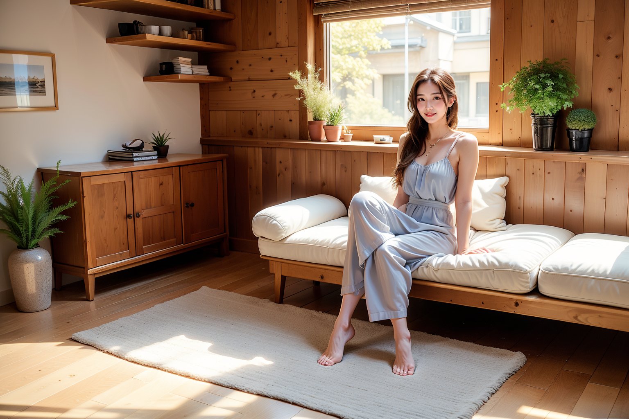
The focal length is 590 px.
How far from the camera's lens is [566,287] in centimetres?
249

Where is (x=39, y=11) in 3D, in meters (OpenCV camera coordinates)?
(-1.69, -1.21, 3.60)

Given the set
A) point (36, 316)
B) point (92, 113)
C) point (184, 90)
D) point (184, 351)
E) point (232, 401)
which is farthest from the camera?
point (184, 90)

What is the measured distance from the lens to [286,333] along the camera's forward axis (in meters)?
3.02

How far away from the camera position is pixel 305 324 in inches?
124

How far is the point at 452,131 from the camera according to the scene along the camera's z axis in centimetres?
304

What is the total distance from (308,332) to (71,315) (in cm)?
140

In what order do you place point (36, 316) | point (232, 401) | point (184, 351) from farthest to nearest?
point (36, 316) → point (184, 351) → point (232, 401)

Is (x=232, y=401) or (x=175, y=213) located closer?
(x=232, y=401)

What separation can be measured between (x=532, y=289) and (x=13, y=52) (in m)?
3.14

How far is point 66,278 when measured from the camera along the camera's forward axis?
3.93m

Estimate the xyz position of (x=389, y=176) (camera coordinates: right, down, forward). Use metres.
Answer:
(0.48, -0.21, 3.79)

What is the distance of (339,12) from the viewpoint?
416cm

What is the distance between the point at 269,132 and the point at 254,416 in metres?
2.73

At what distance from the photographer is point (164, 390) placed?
246 centimetres

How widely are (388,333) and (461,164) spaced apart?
93 centimetres

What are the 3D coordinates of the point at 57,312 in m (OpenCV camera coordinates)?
(-1.49, 0.60, 3.40)

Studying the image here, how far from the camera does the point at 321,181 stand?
4.23 meters

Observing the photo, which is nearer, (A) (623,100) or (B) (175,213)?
(A) (623,100)

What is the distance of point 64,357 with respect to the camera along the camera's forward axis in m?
2.80

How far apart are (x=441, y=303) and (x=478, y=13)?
1800mm

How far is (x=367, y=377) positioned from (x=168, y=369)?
895 millimetres

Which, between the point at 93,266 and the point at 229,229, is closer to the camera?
the point at 93,266
